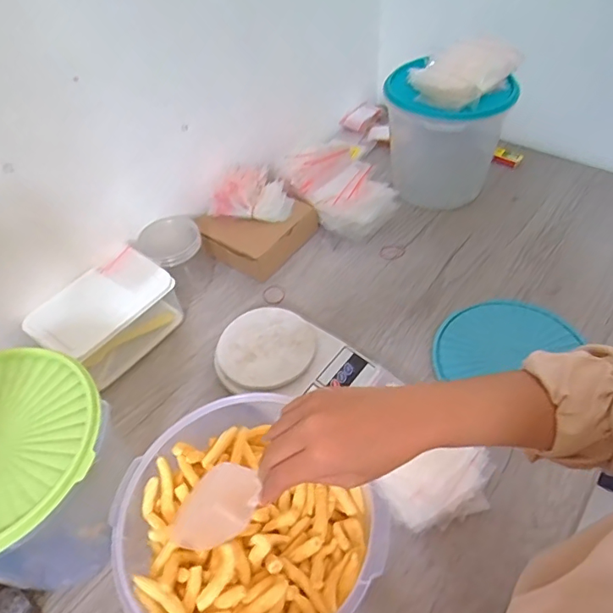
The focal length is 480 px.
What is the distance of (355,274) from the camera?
816 millimetres

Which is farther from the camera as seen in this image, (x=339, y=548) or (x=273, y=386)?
(x=273, y=386)

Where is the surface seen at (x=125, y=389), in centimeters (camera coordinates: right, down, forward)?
(-25.7, 11.9, 68.7)

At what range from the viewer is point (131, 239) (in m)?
0.76

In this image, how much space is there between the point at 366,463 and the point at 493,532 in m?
0.29

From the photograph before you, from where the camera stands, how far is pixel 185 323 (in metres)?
0.76

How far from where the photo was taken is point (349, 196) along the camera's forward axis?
32.97 inches

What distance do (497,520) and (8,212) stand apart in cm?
68.0

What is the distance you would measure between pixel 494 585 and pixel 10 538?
45.3cm

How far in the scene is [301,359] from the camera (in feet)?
2.16

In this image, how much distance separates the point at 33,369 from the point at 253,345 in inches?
10.97

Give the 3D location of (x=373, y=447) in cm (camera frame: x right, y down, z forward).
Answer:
(4.5, 9.4, 32.0)

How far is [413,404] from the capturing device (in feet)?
1.09

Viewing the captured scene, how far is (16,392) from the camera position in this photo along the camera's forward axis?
48.7 cm

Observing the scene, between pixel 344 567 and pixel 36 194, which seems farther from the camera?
pixel 36 194

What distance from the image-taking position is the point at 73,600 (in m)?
0.53

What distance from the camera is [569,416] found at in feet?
1.11

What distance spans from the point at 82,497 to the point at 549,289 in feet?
2.42

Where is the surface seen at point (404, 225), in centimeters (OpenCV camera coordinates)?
(17.1, -14.1, 84.3)

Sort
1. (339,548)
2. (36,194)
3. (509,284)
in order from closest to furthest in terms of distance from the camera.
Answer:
(339,548), (36,194), (509,284)

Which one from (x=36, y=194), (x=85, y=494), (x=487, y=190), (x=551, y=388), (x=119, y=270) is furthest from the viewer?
(x=487, y=190)

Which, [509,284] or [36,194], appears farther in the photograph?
[509,284]

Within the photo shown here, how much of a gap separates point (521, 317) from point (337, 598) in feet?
1.63
